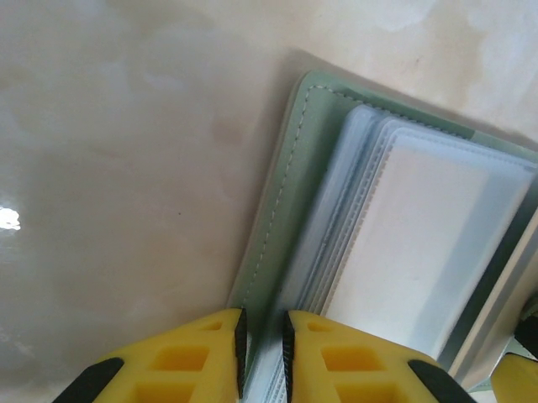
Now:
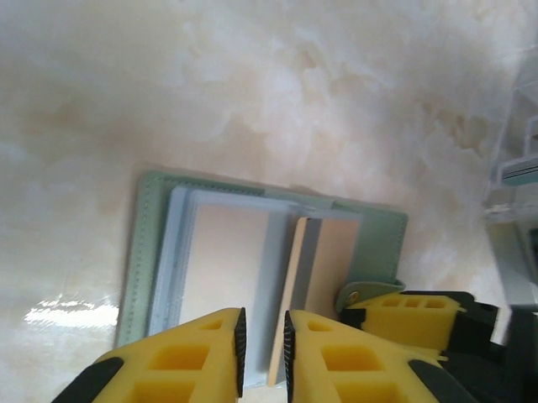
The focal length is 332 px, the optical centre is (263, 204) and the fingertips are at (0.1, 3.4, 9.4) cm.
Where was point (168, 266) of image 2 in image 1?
[316, 240]
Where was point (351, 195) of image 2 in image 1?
out of view
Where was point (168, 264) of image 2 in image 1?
[317, 237]
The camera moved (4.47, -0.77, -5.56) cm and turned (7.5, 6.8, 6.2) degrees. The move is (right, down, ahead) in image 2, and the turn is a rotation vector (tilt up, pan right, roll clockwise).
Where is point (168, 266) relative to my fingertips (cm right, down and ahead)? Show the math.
In image 1: (316, 240)
Lens distortion: small
Without the rotation = (316, 240) rotated by (-7.5, -6.8, -6.2) degrees = (283, 280)
Disparity in x = 283 - 168 = 115 px
Pixels from centre = 283 - 263 = 20 px
Depth = (focal length · move right - pixels from centre · move ahead) / disparity = (332 · 4.47 - 20 · (-5.56)) / 115 = (1484.04 - (-111.2)) / 115 = 1595.24 / 115 = 13.9 cm
Right of the camera = (x - centre x) · depth / focal length = (168 - 263) · 13.9 / 332 = -4.0 cm
Down from the camera = (y - centre y) · depth / focal length = (266 - 204) · 13.9 / 332 = 2.6 cm
From the fingertips = (right, down, depth) - fingertips = (-4.0, 2.6, 13.9) - (0.1, 3.4, 9.4) = (-4.1, -0.8, 4.5) cm
Between the fingers? no
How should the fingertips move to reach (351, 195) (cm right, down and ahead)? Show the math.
In image 1: out of view, so can't triangulate
Depth ≈ 19.2 cm
Right of the camera = (x - centre x) · depth / focal length = (351 - 263) · 19.2 / 332 = 5.1 cm
Down from the camera = (y - centre y) · depth / focal length = (195 - 204) · 19.2 / 332 = -0.5 cm
From the fingertips = (right, down, depth) - fingertips = (5.1, -0.5, 19.2) - (0.1, 3.4, 9.4) = (5.0, -3.9, 9.8) cm
Between the fingers? no
